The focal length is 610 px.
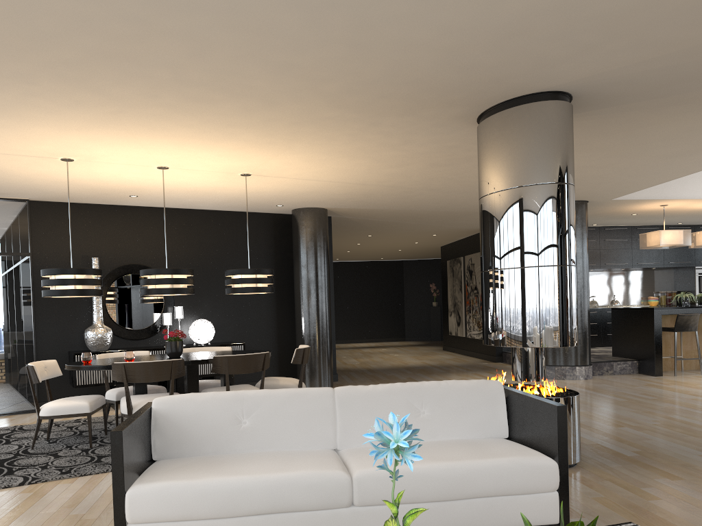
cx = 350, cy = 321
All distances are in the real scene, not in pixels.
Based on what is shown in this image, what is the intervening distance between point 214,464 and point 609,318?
37.4 ft

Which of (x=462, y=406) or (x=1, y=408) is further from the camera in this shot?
(x=1, y=408)

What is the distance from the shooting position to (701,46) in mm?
3637

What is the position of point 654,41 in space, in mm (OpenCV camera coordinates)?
(1778, -1640, 3547)

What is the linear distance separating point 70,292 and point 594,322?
10.3 m

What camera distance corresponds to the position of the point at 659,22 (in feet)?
10.9

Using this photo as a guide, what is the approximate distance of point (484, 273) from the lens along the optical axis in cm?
485

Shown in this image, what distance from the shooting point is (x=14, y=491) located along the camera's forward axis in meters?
4.30

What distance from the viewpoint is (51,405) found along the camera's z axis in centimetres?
556

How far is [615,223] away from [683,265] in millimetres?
1955

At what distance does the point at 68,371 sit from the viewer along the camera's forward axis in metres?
8.01

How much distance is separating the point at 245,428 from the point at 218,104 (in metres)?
2.49

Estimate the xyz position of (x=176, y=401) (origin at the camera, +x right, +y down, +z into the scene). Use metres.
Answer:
(-0.91, 0.42, 3.17)

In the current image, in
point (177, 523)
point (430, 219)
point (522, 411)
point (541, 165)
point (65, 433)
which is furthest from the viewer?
point (430, 219)

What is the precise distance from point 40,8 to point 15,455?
3.88 meters

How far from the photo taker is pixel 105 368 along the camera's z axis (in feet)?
18.4

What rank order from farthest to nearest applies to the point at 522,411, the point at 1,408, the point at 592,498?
the point at 1,408 → the point at 592,498 → the point at 522,411

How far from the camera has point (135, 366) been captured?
540cm

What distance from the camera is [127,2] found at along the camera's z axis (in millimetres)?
2910

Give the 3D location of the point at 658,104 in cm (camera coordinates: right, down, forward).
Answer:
(240, -169, 471)

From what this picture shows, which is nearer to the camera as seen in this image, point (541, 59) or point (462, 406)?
point (462, 406)

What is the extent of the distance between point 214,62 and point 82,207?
5226 millimetres

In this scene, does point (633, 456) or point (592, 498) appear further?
point (633, 456)
